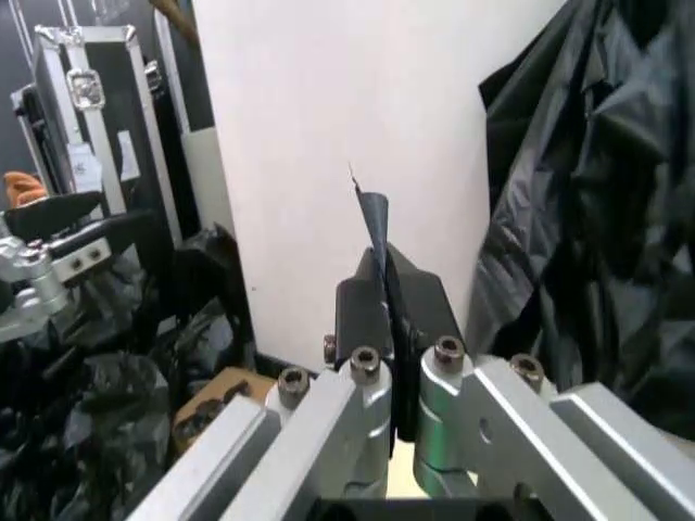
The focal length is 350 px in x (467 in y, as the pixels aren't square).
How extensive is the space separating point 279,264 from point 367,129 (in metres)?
0.314

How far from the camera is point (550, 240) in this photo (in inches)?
16.08

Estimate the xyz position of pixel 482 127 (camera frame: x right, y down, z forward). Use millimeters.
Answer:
(179, -131, 455)

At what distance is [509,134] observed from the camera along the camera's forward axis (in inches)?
16.52

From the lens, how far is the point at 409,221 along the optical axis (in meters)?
0.557

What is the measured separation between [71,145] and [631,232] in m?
1.212

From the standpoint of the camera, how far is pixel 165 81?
4.363 ft

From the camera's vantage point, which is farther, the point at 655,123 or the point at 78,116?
the point at 78,116

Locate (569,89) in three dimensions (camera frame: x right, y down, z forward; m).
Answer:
(0.233, -0.133, 0.360)

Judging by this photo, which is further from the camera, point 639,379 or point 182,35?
point 182,35

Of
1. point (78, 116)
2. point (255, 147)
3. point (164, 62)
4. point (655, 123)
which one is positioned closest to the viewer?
point (655, 123)

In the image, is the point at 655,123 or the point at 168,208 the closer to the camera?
the point at 655,123

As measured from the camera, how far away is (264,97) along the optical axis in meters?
0.662

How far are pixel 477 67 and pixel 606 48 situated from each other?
13.4 cm

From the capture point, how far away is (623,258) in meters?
0.382

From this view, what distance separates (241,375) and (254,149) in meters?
0.405

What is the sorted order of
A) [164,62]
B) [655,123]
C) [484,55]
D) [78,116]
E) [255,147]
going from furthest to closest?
[164,62] → [78,116] → [255,147] → [484,55] → [655,123]

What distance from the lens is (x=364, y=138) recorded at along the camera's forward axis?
1.819 ft

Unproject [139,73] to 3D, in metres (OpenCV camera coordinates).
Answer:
(-0.607, -0.420, 1.038)

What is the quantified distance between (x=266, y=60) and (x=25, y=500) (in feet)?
2.239

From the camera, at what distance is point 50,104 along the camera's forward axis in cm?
94.0

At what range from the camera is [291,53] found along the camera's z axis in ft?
1.961

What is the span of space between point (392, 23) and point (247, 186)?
0.409 meters
